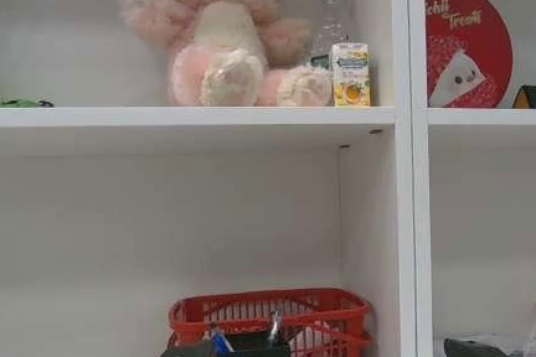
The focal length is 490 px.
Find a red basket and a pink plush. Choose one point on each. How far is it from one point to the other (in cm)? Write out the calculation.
Red basket: pixel (325, 332), depth ≈ 56.0 cm
Pink plush: pixel (204, 3), depth ≈ 57.6 cm
Difference across the image ≈ 41.7 cm
Depth difference = 57.6 − 56.0 = 1.6 cm
Distance = √(difference across the image² + depth difference²) = √(41.7² + 1.6²) = 41.7 cm
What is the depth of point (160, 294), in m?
0.69
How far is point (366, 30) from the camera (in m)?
0.57
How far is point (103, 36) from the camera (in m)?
0.66
